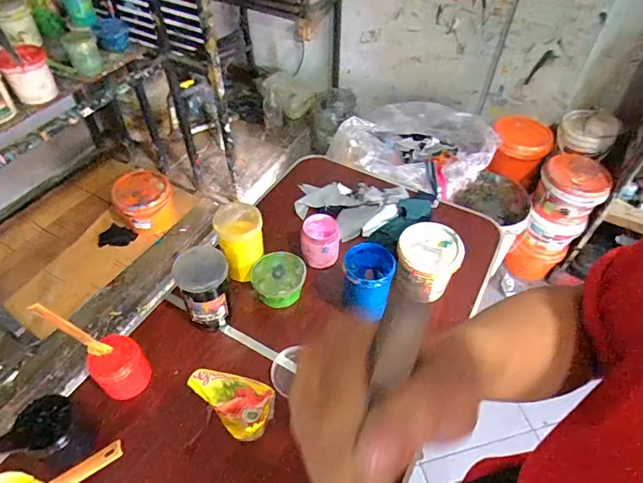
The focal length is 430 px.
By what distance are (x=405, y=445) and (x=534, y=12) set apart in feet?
5.630

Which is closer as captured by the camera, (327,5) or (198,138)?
(327,5)

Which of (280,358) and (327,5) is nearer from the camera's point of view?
(280,358)

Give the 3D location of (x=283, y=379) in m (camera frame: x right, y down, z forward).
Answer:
(-0.072, 0.261, 0.810)

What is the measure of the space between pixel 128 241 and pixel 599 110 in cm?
185.3

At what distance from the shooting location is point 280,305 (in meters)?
0.883

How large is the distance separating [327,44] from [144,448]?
1794 millimetres

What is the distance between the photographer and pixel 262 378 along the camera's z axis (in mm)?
848

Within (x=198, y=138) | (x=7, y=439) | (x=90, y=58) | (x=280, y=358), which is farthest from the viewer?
(x=198, y=138)

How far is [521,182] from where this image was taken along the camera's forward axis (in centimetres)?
171.1

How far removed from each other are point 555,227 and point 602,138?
349 mm

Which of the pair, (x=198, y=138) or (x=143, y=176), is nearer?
(x=143, y=176)

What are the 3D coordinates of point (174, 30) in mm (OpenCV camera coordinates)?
(-478, -686, 1395)

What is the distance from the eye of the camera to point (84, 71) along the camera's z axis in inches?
52.01

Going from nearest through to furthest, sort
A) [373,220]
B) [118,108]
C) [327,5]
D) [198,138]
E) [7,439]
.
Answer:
[7,439], [373,220], [327,5], [118,108], [198,138]

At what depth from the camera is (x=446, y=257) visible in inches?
33.36

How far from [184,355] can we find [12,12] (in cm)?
136.2

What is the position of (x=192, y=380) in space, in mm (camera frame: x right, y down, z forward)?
(-191, 205, 634)

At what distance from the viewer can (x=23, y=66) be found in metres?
1.191

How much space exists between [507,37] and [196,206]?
54.37 inches

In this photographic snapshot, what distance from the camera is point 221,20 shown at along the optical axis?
2036 mm

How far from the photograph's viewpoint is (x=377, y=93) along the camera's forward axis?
224.6 centimetres

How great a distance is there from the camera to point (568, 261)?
169.1 centimetres
